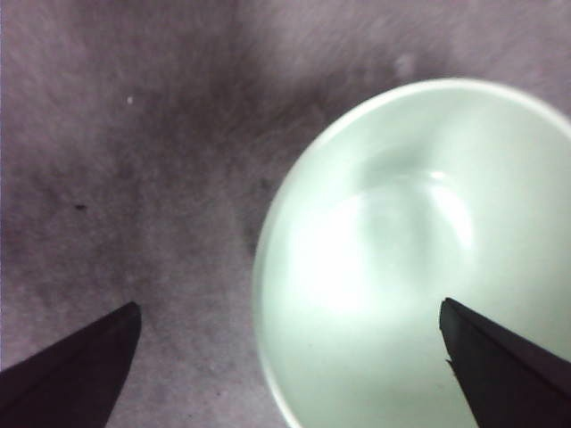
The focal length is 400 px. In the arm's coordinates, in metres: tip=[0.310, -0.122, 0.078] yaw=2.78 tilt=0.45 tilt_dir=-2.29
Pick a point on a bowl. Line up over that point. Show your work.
Bowl: at (410, 259)
Going straight down, the gripper lands at: (284, 301)
Offset right in the image ≈ 0.062 m
Offset up in the image ≈ 0.013 m
Image right, in the arm's axes = (cos(yaw), sin(yaw)) = (cos(2.78), sin(2.78)) = (-0.935, 0.354)
Image up, in the arm's axes = (-sin(yaw), cos(yaw)) = (-0.354, -0.935)
Move = offset right × image right + offset up × image up = 0.062 × (-0.935, 0.354) + 0.013 × (-0.354, -0.935) = (-0.063, 0.010) m
New position = tip + move = (0.310, -0.122) + (-0.063, 0.010) = (0.247, -0.112) m
Length of the move = √((-0.063)² + 0.010²) = 0.064 m
Already lined up (within 0.02 m)? 0.064 ≥ 0.02, so no
